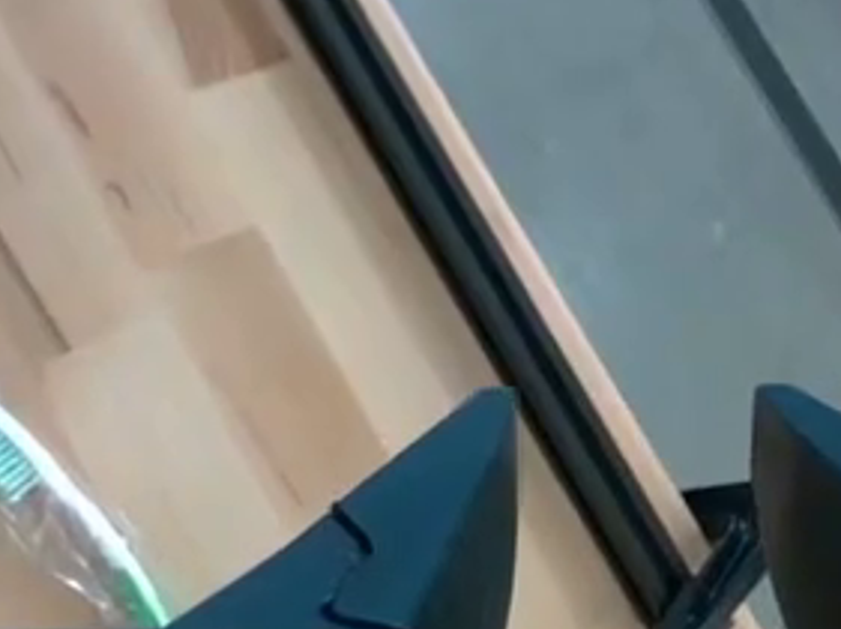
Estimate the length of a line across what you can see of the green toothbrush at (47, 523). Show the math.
Physical size ≈ 2.5 cm
Edge pixels: (21, 548), (83, 491)
Apparent size = √((83 − 21)² + (548 − 491)²) = 84 px
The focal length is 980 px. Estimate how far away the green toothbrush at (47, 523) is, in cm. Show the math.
Distance = focal length × physical size ÷ apparent size = 980 × 2.5 ÷ 84 = 29.2 cm
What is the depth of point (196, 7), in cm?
36.6
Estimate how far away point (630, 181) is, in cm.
150.5
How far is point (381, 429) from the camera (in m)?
0.350
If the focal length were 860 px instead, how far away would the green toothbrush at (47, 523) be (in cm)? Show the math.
Distance = focal length × physical size ÷ apparent size = 860 × 2.5 ÷ 84 = 25.6 cm
